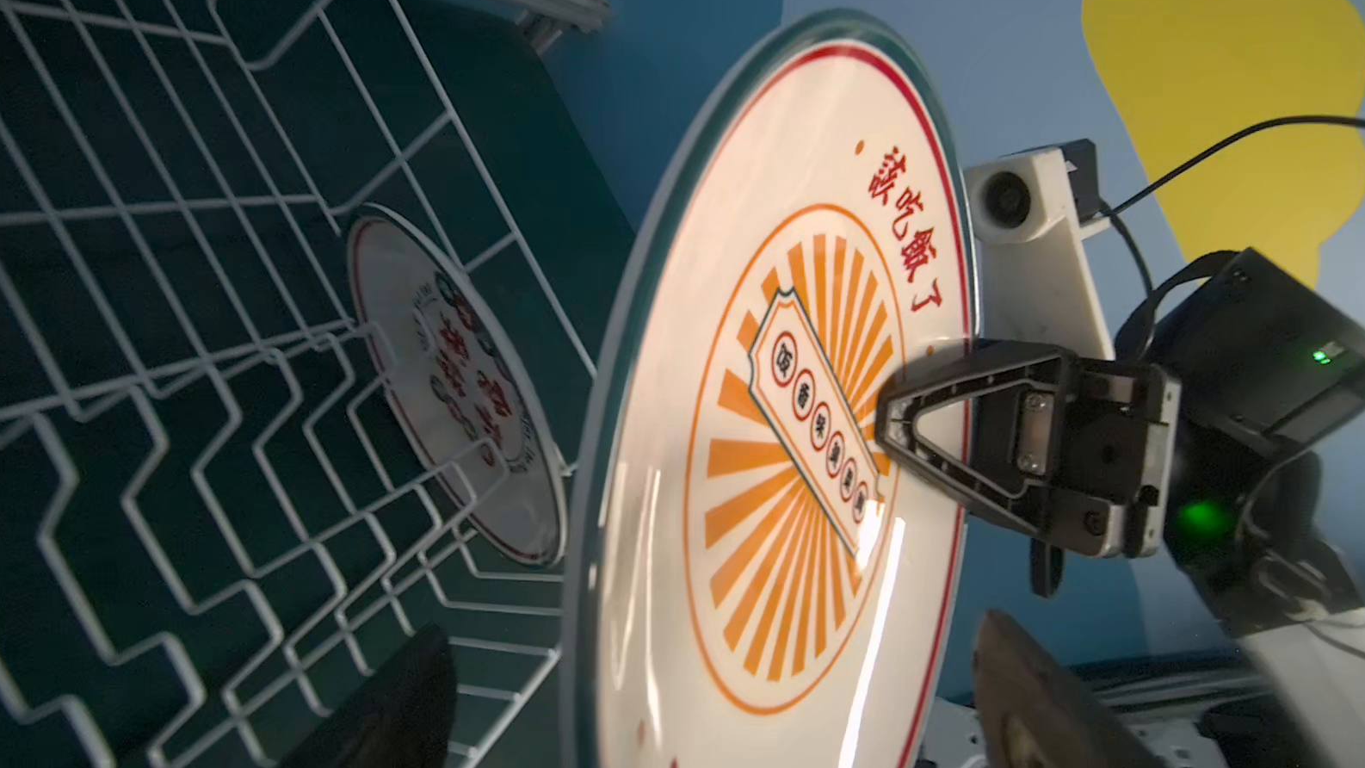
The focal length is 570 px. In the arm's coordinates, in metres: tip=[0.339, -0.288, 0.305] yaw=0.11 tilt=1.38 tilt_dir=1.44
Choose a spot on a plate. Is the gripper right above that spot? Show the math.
Plate: pixel (449, 415)
Spot straight below the gripper: (657, 660)
Error right in the image ≈ 0.038 m (measured parallel to the ground, though from here the point appears left of the landing spot)
Error up in the image ≈ 0.166 m
Image right, in the arm's axes = (cos(yaw), sin(yaw)) = (cos(0.11), sin(0.11)) = (0.994, 0.110)
Image up, in the arm's axes = (-sin(yaw), cos(yaw)) = (-0.110, 0.994)
Move = error right · image right + error up · image up = 0.038 · (0.994, 0.110) + 0.166 · (-0.110, 0.994) = (0.020, 0.169) m
Target = tip + move = (0.339, -0.288) + (0.020, 0.169) = (0.359, -0.119) m
Length of the move = √(0.020² + 0.169²) = 0.170 m
Lined up (within 0.02 m)? 0.170 ≥ 0.02, so no
